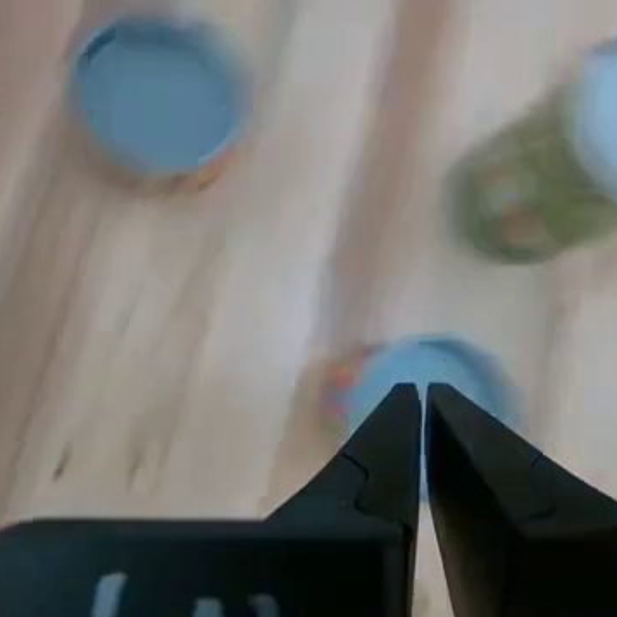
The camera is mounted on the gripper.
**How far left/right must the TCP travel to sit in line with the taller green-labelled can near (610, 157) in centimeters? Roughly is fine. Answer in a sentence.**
My estimate is 7 cm right.

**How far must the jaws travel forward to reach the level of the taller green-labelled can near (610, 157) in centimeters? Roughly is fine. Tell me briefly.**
Approximately 10 cm.

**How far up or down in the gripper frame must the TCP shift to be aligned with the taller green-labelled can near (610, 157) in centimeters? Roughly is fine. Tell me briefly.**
Just 4 cm up.

